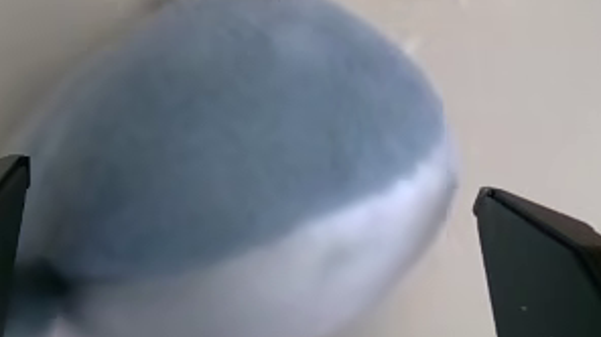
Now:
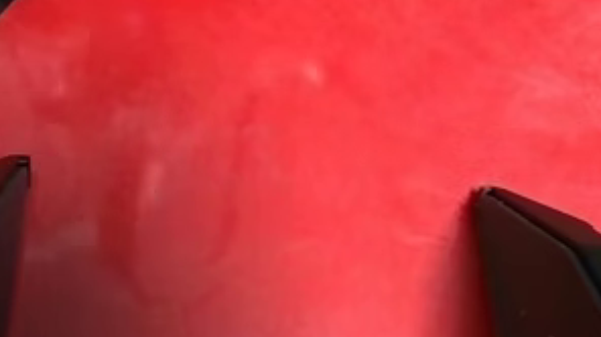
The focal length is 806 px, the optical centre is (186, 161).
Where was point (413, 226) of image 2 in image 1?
out of view
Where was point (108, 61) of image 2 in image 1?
out of view
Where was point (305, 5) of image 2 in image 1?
out of view
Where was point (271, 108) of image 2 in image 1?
out of view
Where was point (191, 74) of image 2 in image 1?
out of view
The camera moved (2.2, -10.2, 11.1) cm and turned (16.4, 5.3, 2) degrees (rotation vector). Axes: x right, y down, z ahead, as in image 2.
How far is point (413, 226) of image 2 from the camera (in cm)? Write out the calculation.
Same point in image 1: out of view, so can't triangulate
Depth ≈ 12.9 cm
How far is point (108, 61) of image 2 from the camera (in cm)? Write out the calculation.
Same point in image 1: out of view, so can't triangulate
Depth ≈ 13.9 cm
